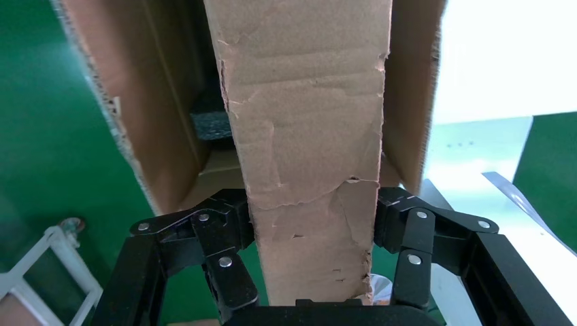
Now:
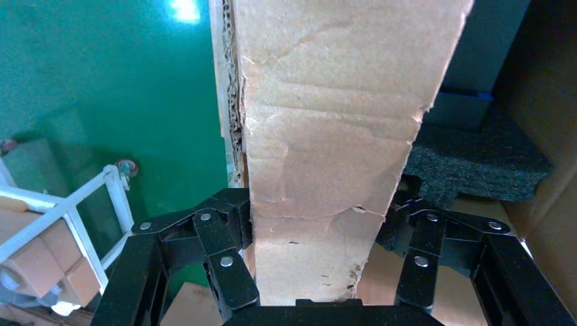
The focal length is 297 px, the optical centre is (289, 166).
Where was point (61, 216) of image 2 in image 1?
[8, 292]
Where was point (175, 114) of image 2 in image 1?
[107, 157]
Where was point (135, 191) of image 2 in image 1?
[87, 246]
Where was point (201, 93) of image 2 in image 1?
hidden
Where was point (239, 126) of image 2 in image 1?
[111, 99]
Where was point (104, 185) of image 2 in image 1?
[49, 249]
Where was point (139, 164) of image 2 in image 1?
[85, 218]
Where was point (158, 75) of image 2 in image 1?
[78, 124]
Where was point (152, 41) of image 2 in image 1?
[61, 93]
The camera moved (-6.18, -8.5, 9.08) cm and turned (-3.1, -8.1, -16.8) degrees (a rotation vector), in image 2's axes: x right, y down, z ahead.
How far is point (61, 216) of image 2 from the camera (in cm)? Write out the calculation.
In image 1: (8, 292)
Lens distortion: small
With the camera's turn undone = (8, 292) rotated by (3.1, 8.1, 16.8) degrees = (63, 191)
Shift in y = 191 - 216 = -25 px
Pixels from centre = 191 - 166 = 25 px
Depth = (focal length × move down - pixels from centre × move ahead) / shift = (297 × (-8.5) - 25 × 9.08) / (-25) = (-2524.5 - 227) / (-25) = -2751.5 / (-25) = 110.1 cm
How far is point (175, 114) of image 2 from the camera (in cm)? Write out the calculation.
In image 1: (107, 157)
Lens distortion: small
With the camera's turn undone = (107, 157) rotated by (3.1, 8.1, 16.8) degrees = (171, 99)
Shift in y = 99 - 114 = -15 px
Pixels from centre = 99 - 166 = -67 px
Depth = (focal length × move down - pixels from centre × move ahead) / shift = (297 × (-8.5) - (-67) × 9.08) / (-15) = (-2524.5 - (-608.36)) / (-15) = -1916.14 / (-15) = 127.7 cm
